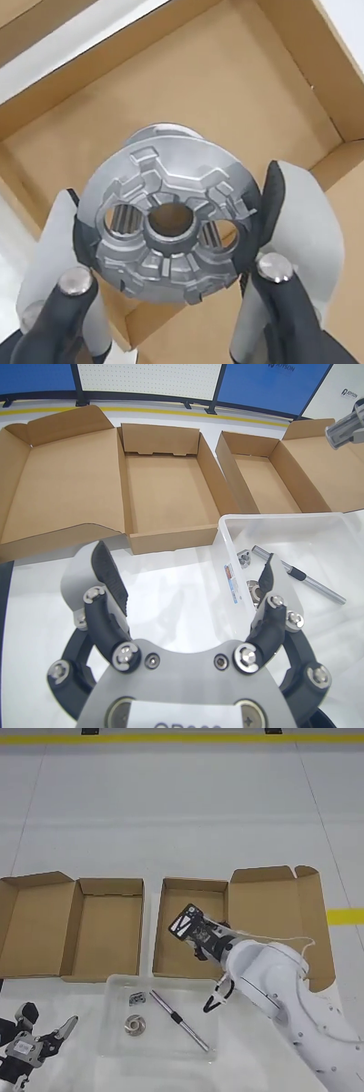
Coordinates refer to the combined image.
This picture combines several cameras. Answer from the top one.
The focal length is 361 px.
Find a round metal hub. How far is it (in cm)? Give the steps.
Pixel: (166, 199)
Edges: (125, 295), (215, 144)
Size in pixels = √((215 - 125)² + (295 - 144)²) = 176 px
Physical size ≈ 5.5 cm
Depth = focal length × physical size / size in pixels = 361 × 5.5 / 176 = 11.3 cm
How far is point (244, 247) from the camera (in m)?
0.11
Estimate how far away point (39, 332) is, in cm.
7.5
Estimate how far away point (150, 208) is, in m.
0.11
